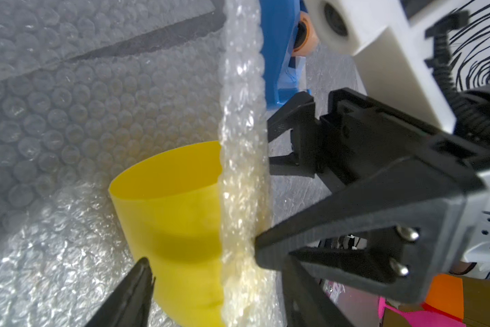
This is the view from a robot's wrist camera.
How far is the bubble wrap at pixel (251, 315) from where the fingertips are? Reply in plain English.
The gap from the gripper tips to the bubble wrap at pixel (251, 315) is around 0.037 meters.

